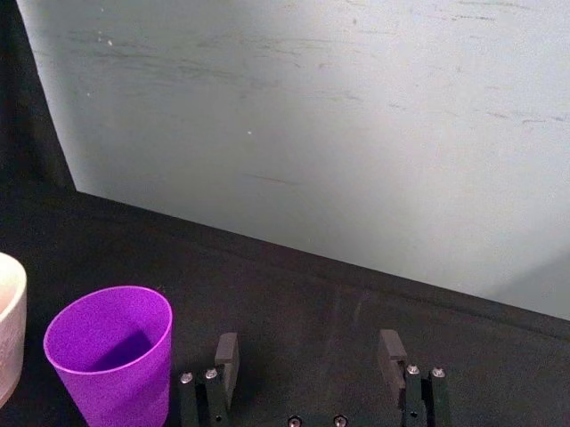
How much distance separates the camera from the spot at (285, 399)? In mm, please. Return JSON.
=> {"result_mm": 247}
Do you think the spot at (308, 93) or the spot at (56, 256) is closer to the camera? Return JSON.
=> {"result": "spot at (56, 256)"}
Does the spot at (462, 356) lie beyond 600 mm of the camera? Return JSON.
=> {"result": false}
